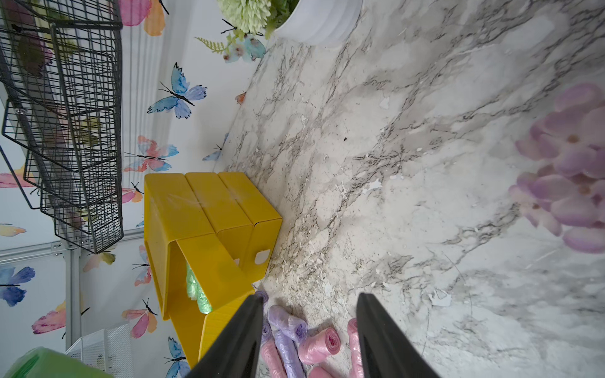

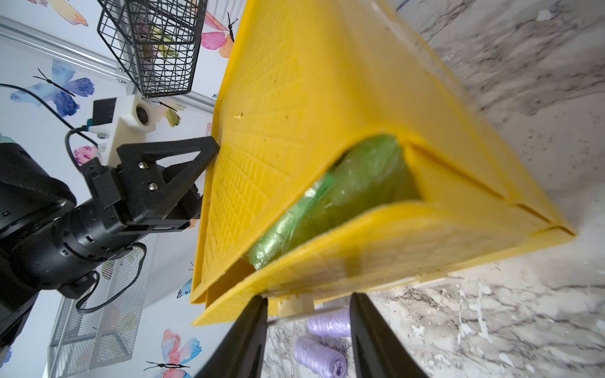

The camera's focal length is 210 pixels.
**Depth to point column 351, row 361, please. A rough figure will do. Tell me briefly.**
30 cm, roughly.

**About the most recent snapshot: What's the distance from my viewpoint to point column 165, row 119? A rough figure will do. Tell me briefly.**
It's roughly 60 cm from the lens.

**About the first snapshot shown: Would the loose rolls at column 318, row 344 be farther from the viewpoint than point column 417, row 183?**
Yep

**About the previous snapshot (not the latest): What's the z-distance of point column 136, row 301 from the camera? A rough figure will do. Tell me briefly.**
That's 77 cm.

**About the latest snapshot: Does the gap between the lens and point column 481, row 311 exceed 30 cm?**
Nope

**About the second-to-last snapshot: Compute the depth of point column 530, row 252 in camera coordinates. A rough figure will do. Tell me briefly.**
Estimated at 20 cm.

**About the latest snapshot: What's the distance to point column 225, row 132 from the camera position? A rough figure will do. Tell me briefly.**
That's 19 cm.

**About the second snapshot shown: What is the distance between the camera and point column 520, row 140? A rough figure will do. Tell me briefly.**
It's about 19 cm away.

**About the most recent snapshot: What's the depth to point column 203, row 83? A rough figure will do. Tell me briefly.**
Estimated at 58 cm.

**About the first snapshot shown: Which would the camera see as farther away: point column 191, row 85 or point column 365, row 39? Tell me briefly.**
Farther: point column 191, row 85

